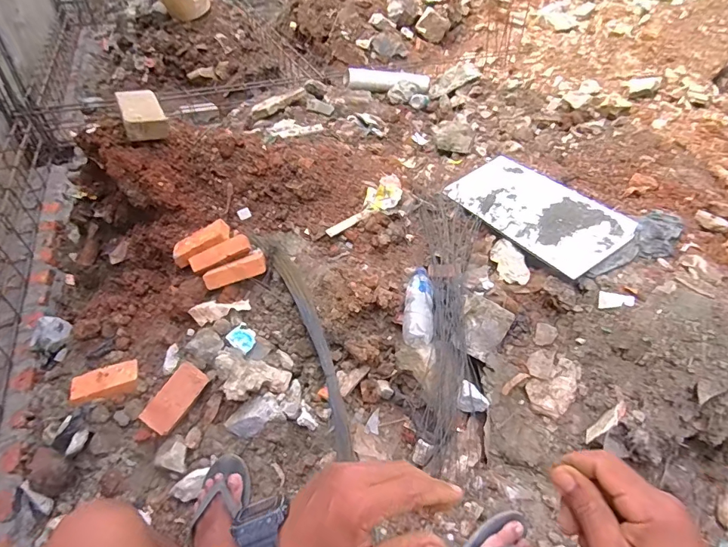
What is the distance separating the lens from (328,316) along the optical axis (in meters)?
1.044

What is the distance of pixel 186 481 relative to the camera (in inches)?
36.02

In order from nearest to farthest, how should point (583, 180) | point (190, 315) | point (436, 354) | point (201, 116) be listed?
point (436, 354)
point (190, 315)
point (583, 180)
point (201, 116)

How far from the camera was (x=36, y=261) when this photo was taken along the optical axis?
5.377ft

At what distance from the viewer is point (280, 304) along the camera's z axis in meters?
1.116

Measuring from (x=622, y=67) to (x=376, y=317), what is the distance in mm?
1573

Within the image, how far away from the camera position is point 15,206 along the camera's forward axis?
1817 mm

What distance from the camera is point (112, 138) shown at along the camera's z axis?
1275 millimetres

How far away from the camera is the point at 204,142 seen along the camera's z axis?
131.4 cm

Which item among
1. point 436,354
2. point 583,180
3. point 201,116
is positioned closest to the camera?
point 436,354

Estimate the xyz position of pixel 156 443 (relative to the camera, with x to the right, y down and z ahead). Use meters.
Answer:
(-0.506, 0.416, 1.037)

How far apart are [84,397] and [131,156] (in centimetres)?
66.7

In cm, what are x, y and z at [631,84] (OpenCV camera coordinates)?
(104.5, -73.8, 165.6)

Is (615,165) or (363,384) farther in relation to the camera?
(615,165)

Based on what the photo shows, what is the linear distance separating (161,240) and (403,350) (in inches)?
30.88

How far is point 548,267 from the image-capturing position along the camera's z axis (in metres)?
1.082

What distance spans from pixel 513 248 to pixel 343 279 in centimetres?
46.1

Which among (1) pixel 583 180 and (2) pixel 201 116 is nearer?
(1) pixel 583 180

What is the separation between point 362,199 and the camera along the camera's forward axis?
51.49 inches

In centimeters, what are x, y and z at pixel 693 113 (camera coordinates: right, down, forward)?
(115.6, -56.0, 148.9)

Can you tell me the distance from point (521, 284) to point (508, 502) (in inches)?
20.31

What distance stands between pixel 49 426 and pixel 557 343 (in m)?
1.251

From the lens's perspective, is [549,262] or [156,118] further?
[156,118]
